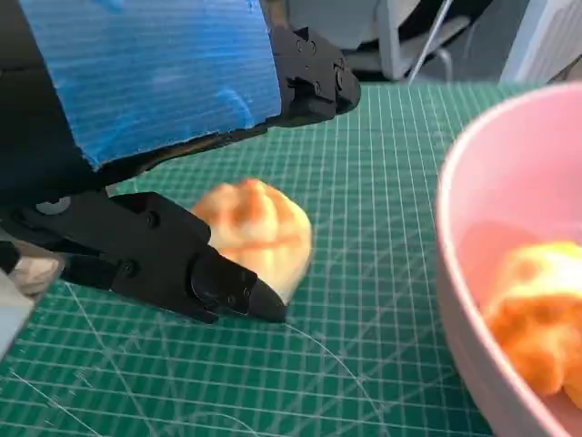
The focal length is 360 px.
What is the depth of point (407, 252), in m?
0.209
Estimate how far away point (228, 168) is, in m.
0.272
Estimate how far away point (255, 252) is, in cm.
16.9
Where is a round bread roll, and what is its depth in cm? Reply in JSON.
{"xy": [255, 232], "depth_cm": 17.4}
